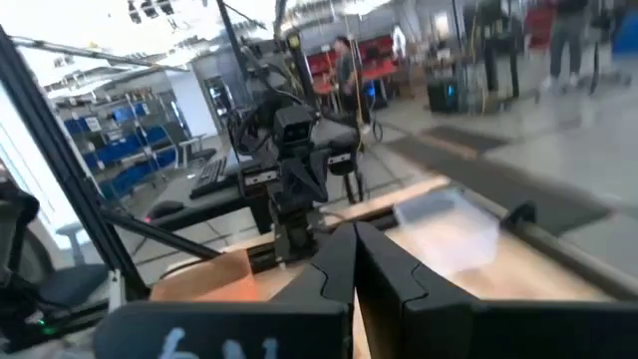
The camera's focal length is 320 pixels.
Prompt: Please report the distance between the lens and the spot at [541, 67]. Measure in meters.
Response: I'd estimate 4.340 m.

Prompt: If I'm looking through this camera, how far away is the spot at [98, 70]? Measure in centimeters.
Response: Its depth is about 386.1 cm.

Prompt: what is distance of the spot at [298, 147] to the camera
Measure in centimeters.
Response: 49.3 cm.

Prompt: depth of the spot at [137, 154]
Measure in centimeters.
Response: Looks like 414.7 cm.

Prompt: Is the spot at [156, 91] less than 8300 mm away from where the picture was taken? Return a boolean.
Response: true

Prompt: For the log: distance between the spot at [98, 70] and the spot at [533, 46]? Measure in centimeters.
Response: Straight line: 556.7 cm.

